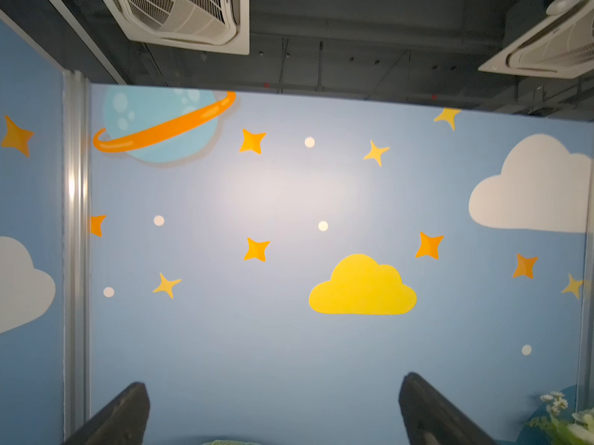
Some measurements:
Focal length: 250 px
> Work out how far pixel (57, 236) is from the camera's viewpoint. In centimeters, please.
41 cm
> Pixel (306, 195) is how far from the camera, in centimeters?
53 cm
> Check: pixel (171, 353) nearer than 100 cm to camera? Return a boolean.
true
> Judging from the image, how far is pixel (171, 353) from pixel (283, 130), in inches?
19 in
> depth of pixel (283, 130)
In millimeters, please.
519 mm
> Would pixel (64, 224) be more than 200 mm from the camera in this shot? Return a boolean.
true
